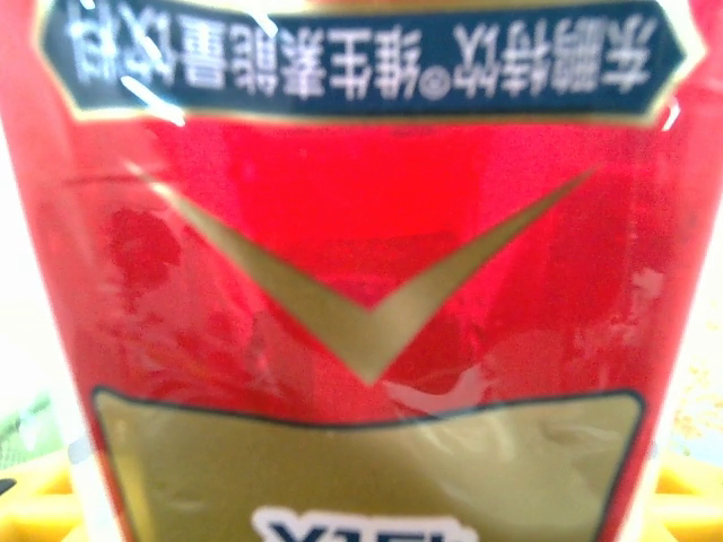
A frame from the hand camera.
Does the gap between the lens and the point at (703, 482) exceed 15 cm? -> no
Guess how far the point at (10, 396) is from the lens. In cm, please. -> Its depth is about 18 cm.
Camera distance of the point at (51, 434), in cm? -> 20 cm.
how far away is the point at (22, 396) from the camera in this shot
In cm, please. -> Maybe 19 cm.
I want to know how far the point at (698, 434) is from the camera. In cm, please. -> Looks like 24 cm.
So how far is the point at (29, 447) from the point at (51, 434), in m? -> 0.01 m or so.
